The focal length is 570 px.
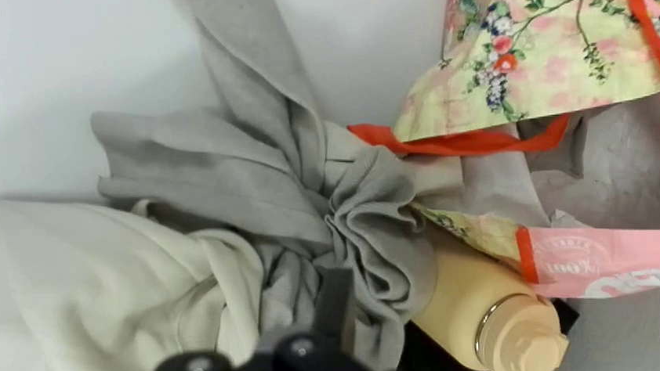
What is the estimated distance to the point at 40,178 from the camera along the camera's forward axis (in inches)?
19.31

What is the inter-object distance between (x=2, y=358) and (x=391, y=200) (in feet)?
0.98

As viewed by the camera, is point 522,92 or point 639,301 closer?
point 522,92

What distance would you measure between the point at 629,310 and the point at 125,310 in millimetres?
585

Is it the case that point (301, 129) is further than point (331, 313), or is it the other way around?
point (301, 129)

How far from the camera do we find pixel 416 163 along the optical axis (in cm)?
48.5

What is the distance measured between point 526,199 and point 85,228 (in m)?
0.34

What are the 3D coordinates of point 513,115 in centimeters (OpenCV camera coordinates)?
(13.3, -5.1, 41.0)

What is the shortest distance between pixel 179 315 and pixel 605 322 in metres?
0.55

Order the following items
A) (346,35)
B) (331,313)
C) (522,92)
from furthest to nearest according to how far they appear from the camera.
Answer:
(346,35) → (522,92) → (331,313)

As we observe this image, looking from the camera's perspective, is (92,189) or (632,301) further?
(632,301)

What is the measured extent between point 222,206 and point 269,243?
2.07 inches

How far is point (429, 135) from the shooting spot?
0.45 meters

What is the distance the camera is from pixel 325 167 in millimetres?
493

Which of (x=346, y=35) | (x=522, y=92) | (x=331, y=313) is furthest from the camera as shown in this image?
(x=346, y=35)

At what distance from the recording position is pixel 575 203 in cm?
67.3

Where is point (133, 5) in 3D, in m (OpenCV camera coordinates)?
(-0.150, -0.139, 0.480)

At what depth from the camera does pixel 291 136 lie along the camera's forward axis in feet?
1.60

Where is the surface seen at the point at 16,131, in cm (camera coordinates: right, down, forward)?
(-23.8, -4.0, 47.9)

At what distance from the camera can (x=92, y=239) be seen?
0.42 m

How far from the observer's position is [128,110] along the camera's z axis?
0.51 meters

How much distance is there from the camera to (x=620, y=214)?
2.140ft

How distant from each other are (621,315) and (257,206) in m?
0.51
